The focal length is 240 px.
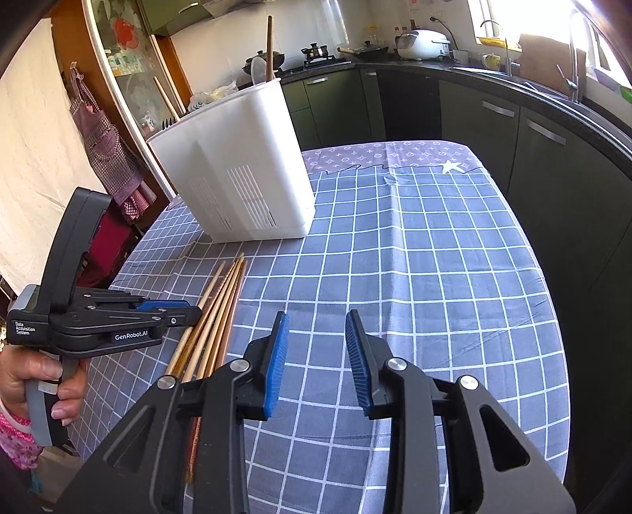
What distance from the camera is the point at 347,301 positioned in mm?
193

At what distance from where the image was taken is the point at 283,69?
1.530m

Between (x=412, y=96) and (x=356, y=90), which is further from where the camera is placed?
(x=356, y=90)

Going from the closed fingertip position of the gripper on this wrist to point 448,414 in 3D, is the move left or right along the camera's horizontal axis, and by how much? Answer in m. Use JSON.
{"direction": "right", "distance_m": 0.043}

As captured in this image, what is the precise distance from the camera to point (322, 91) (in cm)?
136.0

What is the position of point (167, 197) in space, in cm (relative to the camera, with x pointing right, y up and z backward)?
(-78.5, 34.1, -110.7)

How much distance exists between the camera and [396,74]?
88.4 cm

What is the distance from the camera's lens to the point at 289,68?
1537 mm

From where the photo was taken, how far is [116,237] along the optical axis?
106.5 cm

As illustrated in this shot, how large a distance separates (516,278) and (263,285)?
0.234m

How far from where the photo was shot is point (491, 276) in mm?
167

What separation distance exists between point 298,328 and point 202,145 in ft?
0.581

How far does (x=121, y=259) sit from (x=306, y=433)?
1.474 meters

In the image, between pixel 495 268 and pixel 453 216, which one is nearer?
pixel 495 268

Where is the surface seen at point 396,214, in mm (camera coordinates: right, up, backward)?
(87, 48, -243)

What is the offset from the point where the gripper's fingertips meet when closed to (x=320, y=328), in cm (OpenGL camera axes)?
(0.4, -1.6, -5.4)

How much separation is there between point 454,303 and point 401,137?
1.335 meters

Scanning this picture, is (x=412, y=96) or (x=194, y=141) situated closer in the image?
(x=194, y=141)

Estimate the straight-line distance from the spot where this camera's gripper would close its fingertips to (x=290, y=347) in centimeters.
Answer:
6.1

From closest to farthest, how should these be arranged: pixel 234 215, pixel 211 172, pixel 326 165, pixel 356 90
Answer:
pixel 211 172 < pixel 234 215 < pixel 326 165 < pixel 356 90

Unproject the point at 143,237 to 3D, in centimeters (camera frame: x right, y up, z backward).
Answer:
(-33.2, 4.5, -39.0)

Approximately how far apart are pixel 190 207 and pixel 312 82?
1546mm

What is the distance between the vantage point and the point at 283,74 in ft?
4.422

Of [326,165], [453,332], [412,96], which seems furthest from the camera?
[412,96]

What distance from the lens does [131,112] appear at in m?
0.807

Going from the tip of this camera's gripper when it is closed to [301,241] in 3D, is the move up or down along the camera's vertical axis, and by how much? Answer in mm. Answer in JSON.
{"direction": "up", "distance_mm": 57}

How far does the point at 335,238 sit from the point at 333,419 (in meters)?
0.169
